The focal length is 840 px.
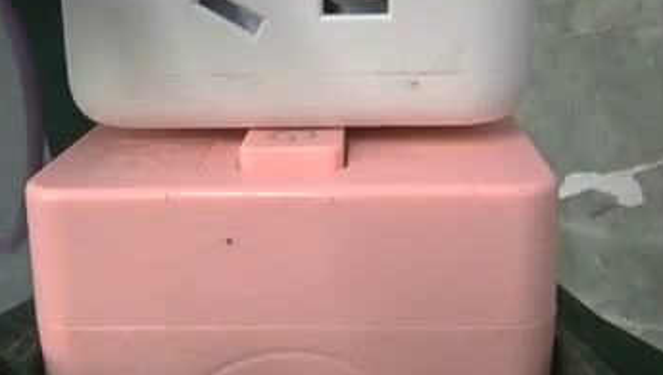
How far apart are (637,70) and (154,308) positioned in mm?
229

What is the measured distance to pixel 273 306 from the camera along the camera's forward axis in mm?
92

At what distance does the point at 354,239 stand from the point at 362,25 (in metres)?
0.024

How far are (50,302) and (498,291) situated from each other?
50mm

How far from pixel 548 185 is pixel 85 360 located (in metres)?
0.055

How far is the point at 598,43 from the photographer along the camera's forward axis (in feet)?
0.934

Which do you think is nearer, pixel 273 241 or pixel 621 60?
pixel 273 241

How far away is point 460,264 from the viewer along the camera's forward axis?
0.090 m

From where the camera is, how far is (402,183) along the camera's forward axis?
0.089 metres

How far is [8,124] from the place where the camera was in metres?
0.435

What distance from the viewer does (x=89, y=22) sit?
3.75 inches

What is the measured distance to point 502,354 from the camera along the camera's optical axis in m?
0.093

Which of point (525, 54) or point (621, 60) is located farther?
point (621, 60)

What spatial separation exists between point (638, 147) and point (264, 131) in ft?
0.699

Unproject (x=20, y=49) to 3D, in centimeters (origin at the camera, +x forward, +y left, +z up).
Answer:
(42.7, 15.9, 7.1)

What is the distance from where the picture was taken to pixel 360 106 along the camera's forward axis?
0.096 meters

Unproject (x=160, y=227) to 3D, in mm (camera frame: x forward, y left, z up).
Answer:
(90, 18, -4)

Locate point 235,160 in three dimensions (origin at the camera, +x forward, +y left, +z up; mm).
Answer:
(97, 11, 3)

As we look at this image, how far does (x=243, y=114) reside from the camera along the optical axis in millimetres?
97

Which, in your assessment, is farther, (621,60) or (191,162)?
(621,60)
